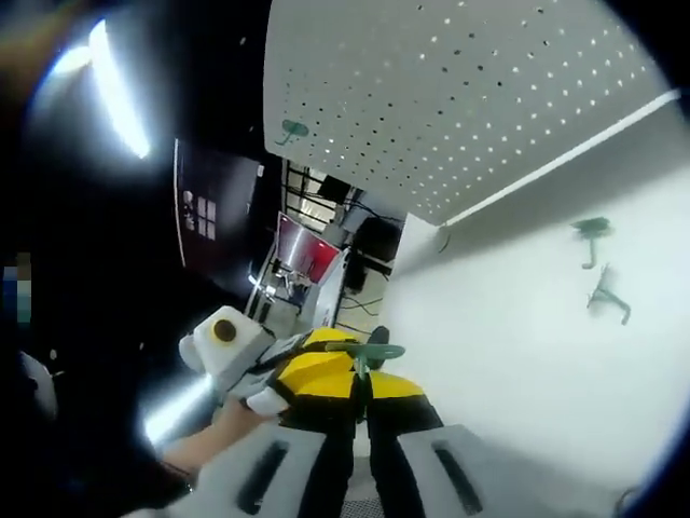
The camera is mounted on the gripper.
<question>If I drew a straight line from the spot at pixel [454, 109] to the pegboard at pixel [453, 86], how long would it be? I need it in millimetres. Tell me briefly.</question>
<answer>Looks like 30 mm.</answer>
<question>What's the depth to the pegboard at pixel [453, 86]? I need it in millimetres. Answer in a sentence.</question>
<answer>I'd say 164 mm.</answer>
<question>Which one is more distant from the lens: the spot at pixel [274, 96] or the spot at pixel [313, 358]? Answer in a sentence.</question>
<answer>The more distant is the spot at pixel [274, 96].</answer>
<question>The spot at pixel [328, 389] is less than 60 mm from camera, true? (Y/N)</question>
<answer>N.</answer>
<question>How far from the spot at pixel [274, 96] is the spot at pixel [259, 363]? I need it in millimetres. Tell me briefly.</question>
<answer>Close to 327 mm.</answer>
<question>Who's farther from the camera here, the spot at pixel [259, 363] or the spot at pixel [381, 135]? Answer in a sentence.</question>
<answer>The farther one is the spot at pixel [381, 135].</answer>
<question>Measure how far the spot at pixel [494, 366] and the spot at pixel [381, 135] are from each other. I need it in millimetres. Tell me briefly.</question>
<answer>Roughly 312 mm.</answer>
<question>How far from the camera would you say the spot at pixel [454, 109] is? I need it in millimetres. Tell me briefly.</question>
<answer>Looks like 190 mm.</answer>
